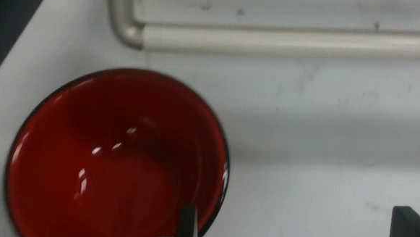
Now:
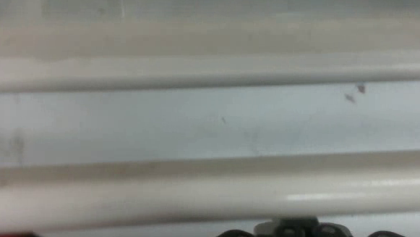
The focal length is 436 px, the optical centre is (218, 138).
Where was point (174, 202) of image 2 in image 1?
[259, 43]
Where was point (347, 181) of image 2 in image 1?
[354, 39]
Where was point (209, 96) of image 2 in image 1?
[268, 20]
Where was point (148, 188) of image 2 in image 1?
[245, 36]
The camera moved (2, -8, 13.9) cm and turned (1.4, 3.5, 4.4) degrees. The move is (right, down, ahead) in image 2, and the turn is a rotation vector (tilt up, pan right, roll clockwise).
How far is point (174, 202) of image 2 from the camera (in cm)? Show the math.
Same point in image 1: (259, 43)
Lens distortion: small
Corrected for the turn = (259, 43) rotated by (-1.4, -3.5, -4.4) degrees = (225, 53)
Parallax in y = 53 - 202 = -149 px
Pixels from centre = 53 - 138 = -85 px
Depth = (focal length · move down - pixels from centre · move ahead) / parallax = (436 · (-8) - (-85) · 13.9) / (-149) = (-3488 - (-1181.5)) / (-149) = -2306.5 / (-149) = 15.5 cm
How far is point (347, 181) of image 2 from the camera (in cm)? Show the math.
Same point in image 1: (354, 39)
Lens distortion: small
Corrected for the turn = (354, 39) rotated by (-1.4, -3.5, -4.4) degrees = (317, 43)
Parallax in y = 43 - 181 = -138 px
Pixels from centre = 43 - 138 = -95 px
Depth = (focal length · move down - pixels from centre · move ahead) / parallax = (436 · (-8) - (-95) · 13.9) / (-138) = (-3488 - (-1320.5)) / (-138) = -2167.5 / (-138) = 15.7 cm
